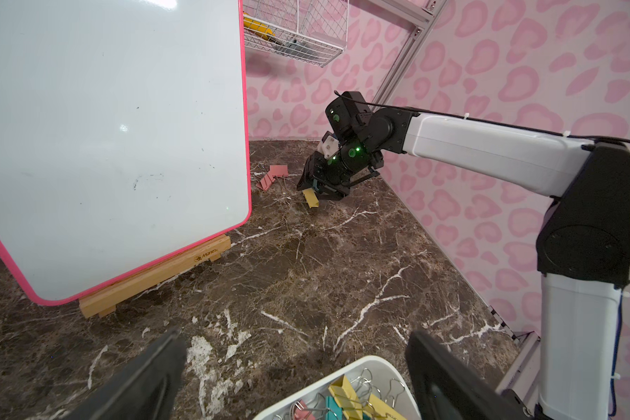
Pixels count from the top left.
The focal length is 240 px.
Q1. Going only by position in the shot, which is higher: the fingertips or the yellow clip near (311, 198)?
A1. The yellow clip near (311, 198) is higher in the shot.

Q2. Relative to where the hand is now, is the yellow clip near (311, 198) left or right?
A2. Pretty sure it's right.

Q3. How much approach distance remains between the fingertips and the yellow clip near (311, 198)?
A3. Around 16.5 inches to go.

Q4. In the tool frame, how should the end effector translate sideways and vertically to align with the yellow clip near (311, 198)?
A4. You'd move 1.4 inches right and 5.2 inches down.

